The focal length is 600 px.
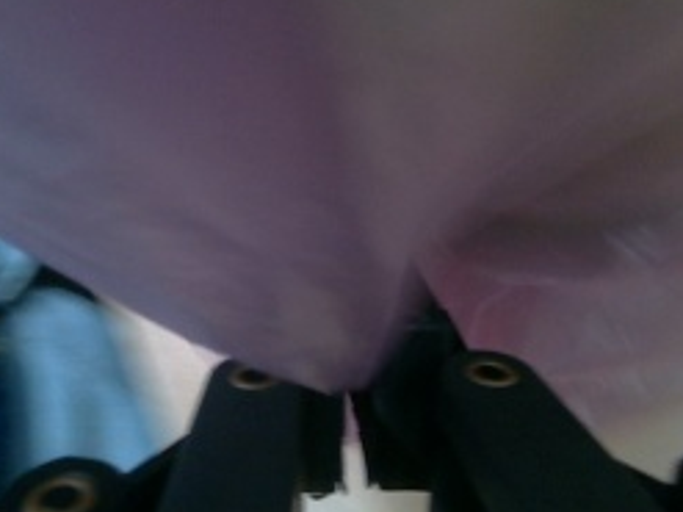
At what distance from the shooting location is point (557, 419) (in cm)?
6.9

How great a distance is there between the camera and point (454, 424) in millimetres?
70

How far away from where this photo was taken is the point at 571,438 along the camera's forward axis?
66 millimetres

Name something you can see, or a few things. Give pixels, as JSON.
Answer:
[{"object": "pink bag", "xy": [250, 148]}]

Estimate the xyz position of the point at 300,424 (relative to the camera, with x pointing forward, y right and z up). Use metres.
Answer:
(0.071, -0.005, -0.020)

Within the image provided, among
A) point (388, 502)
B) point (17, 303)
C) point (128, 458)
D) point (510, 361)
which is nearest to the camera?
point (510, 361)

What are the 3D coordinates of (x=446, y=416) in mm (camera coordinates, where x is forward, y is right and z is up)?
(72, 12, -19)

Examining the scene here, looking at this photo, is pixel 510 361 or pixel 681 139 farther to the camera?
pixel 681 139

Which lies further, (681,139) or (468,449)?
(681,139)

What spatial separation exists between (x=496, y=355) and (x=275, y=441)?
0.106 ft

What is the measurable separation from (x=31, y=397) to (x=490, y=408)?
0.626 ft

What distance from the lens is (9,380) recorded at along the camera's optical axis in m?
0.21

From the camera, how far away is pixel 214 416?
0.227 feet

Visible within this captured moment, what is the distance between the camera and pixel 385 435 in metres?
0.08

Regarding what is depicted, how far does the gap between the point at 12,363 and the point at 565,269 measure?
18.9 cm

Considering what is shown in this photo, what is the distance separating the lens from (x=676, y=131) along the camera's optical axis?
0.482 feet

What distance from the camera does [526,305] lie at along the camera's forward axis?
0.505 ft

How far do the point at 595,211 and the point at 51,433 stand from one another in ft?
0.61
